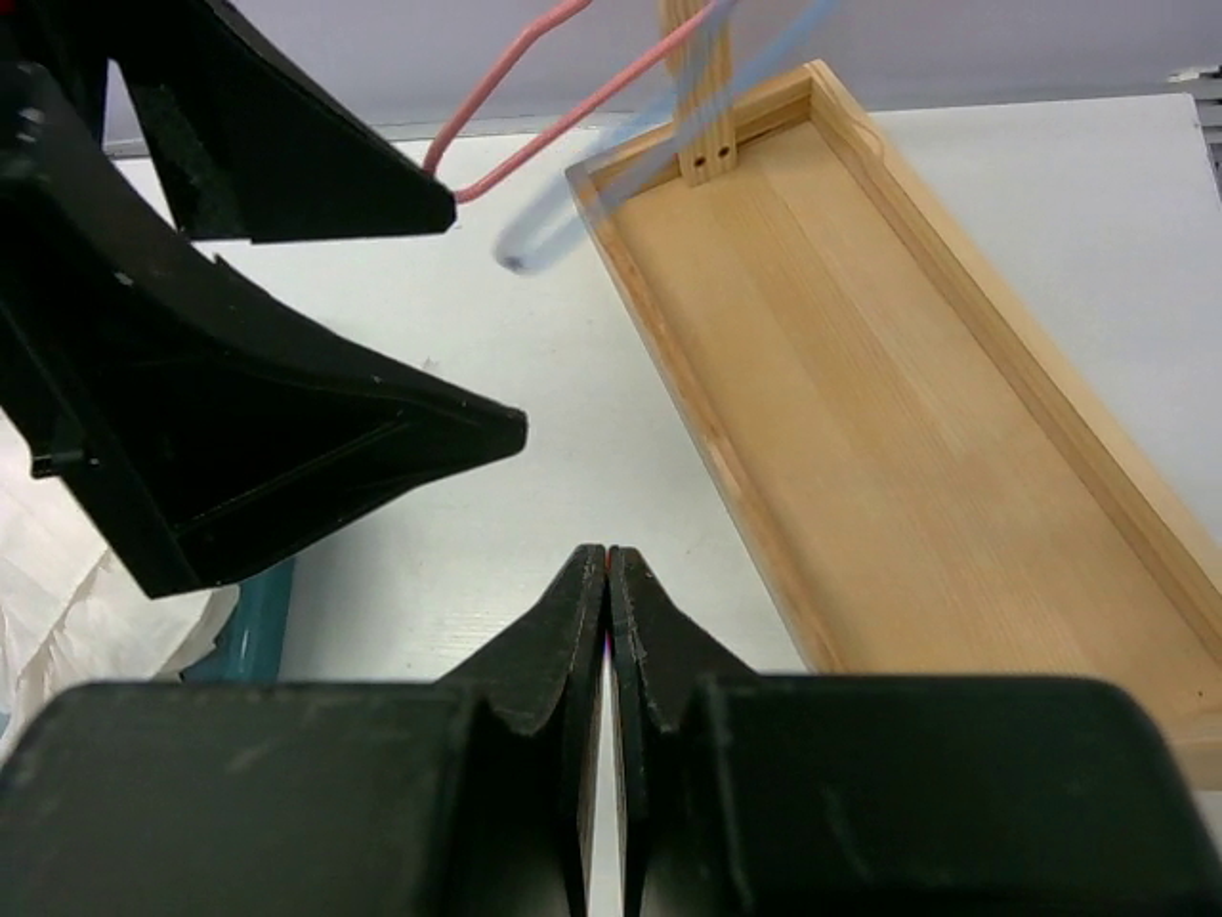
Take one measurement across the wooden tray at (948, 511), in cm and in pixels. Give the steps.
Actual span ≈ 24.5 cm
Edge pixels: (779, 607), (1071, 370)
Span in the image = √((1071 - 779)² + (607 - 370)²) = 376 px
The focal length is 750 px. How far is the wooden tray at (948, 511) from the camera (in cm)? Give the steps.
Depth = focal length · actual span / span in the image = 750 · 24.5 / 376 = 48.9 cm
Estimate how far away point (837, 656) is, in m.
0.442
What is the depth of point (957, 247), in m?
0.534
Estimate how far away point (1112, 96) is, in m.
0.625
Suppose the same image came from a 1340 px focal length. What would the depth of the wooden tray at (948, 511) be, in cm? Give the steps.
Depth = focal length · actual span / span in the image = 1340 · 24.5 / 376 = 87.3 cm
